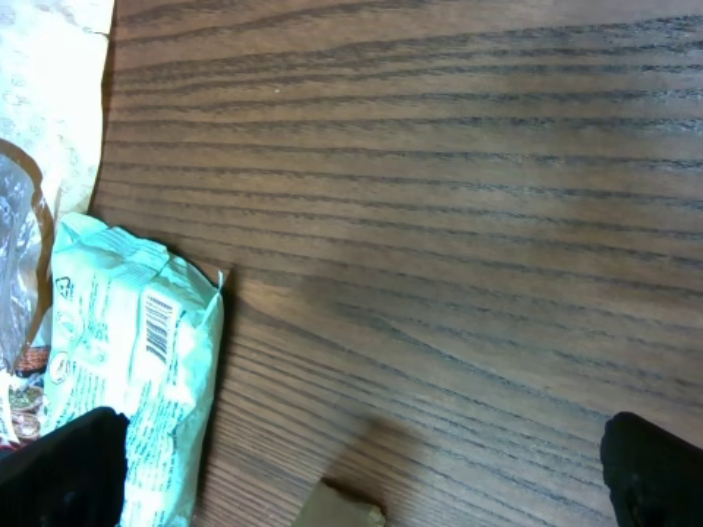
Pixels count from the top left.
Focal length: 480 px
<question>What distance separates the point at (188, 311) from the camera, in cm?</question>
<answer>16.1 centimeters</answer>
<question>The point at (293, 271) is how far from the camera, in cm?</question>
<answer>16.1 centimeters</answer>
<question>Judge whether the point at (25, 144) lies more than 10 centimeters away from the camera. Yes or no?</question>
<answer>yes</answer>
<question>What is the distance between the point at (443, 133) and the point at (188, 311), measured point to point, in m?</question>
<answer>0.100 meters</answer>
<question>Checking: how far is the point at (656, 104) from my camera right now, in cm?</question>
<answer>10.7 centimeters</answer>
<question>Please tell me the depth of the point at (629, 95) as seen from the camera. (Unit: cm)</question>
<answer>10.9 centimeters</answer>
